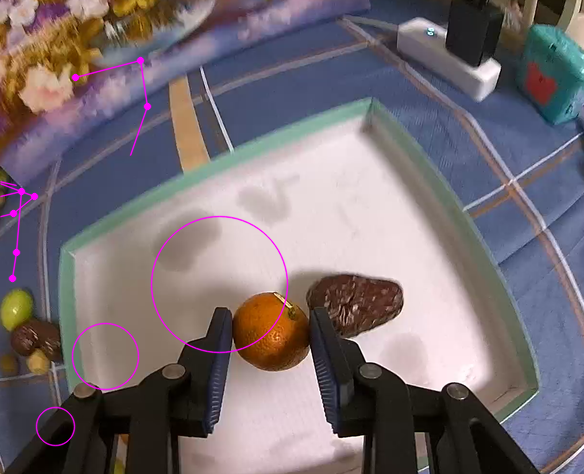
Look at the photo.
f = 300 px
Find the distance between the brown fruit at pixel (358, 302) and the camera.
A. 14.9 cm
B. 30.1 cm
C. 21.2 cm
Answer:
A.
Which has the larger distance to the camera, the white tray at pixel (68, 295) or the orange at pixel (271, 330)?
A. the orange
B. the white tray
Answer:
B.
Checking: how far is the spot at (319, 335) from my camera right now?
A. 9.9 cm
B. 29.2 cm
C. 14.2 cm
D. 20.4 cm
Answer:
A.
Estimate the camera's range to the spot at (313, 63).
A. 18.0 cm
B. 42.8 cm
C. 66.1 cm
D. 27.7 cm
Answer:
D.
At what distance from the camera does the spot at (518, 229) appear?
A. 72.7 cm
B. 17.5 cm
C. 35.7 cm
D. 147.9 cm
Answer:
B.
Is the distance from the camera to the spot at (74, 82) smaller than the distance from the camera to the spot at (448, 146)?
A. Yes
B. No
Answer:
B.
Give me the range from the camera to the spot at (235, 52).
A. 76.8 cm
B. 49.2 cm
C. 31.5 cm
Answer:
C.
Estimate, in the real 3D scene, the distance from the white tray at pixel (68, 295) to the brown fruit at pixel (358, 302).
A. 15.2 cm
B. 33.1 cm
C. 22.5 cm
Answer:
C.
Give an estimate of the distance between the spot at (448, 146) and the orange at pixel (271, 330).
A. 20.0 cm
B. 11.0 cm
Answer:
A.
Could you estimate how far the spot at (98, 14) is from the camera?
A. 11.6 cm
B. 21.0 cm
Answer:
B.
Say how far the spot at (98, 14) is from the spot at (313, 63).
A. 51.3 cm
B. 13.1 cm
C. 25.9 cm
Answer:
C.
